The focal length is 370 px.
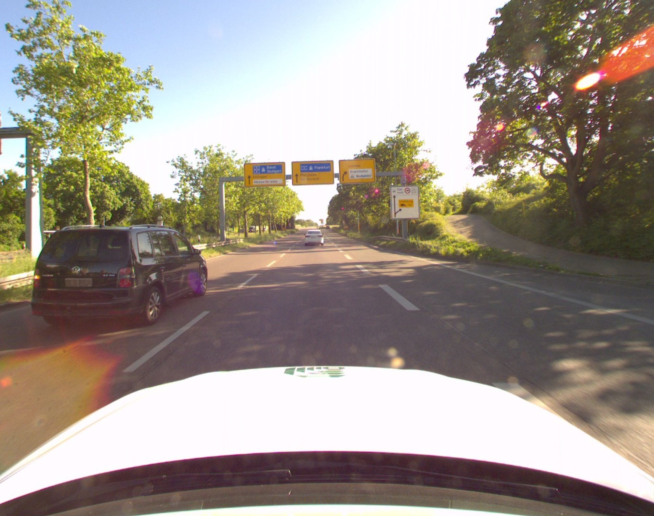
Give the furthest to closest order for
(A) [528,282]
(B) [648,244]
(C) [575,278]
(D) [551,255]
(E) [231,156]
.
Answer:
1. (E) [231,156]
2. (D) [551,255]
3. (B) [648,244]
4. (C) [575,278]
5. (A) [528,282]

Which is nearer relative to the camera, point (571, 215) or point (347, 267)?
point (347, 267)

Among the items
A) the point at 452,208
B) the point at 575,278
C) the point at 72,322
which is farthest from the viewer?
the point at 452,208

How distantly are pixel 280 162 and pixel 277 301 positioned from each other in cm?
2382

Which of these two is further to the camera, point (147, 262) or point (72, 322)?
point (147, 262)

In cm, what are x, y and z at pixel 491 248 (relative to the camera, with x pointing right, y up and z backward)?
(756, 48, -1770)

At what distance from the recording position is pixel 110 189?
5329cm

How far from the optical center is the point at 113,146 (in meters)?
17.2

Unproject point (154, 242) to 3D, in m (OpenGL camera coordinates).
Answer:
(-2.99, 0.28, -6.28)

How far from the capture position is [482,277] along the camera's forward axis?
38.5 ft

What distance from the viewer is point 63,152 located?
1561 cm

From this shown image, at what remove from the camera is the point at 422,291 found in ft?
30.4

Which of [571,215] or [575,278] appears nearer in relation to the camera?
[575,278]

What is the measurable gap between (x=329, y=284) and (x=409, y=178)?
92.3 feet

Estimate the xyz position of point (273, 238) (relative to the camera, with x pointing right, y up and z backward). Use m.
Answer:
(-7.96, 2.97, -54.21)

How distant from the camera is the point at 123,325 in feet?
17.0

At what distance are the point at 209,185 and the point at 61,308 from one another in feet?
106

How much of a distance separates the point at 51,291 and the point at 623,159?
693 inches

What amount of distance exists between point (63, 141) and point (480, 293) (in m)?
16.0

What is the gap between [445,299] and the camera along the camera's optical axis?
8.28 metres

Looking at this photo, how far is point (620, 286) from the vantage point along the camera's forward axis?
10.0 m

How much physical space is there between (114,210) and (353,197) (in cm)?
4081

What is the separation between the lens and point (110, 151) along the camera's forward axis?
17111 mm
